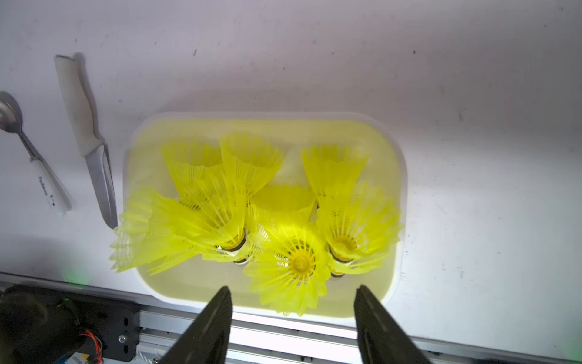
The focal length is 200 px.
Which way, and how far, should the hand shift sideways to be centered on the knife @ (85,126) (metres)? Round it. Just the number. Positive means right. -0.25
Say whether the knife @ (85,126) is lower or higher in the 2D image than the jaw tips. higher
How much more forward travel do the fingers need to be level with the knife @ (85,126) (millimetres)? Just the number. 183
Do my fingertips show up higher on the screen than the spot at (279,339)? yes
